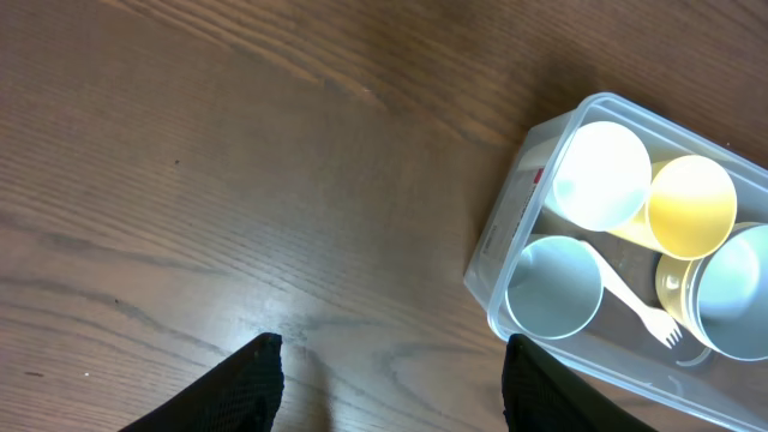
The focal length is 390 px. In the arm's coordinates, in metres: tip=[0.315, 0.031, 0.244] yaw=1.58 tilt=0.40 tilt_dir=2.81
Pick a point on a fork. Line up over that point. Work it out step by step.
Fork: pixel (660, 323)
Spot straight below the gripper: (345, 231)
Error right in the picture ≈ 0.313 m
Error up in the picture ≈ -0.093 m
Picture right, in the arm's axes = (cos(yaw), sin(yaw)) = (cos(1.58), sin(1.58)) = (-0.009, 1.000)
Picture up, in the arm's axes = (-sin(yaw), cos(yaw)) = (-1.000, -0.009)
Move = error right * picture right + error up * picture up = 0.313 * (-0.009, 1.000) + (-0.093) * (-1.000, -0.009) = (0.090, 0.314) m
Goal = tip + move = (0.315, 0.031) + (0.090, 0.314) = (0.405, 0.345) m
Distance to move = sqrt(0.090^2 + 0.314^2) = 0.327 m
Lined up before moving (within 0.02 m)? 0.327 >= 0.02, so no
